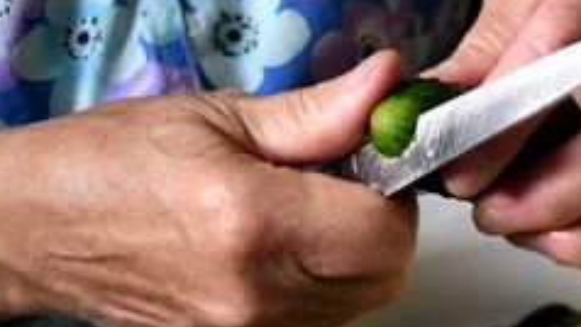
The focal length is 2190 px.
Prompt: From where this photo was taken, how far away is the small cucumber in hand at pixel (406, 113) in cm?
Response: 63.2

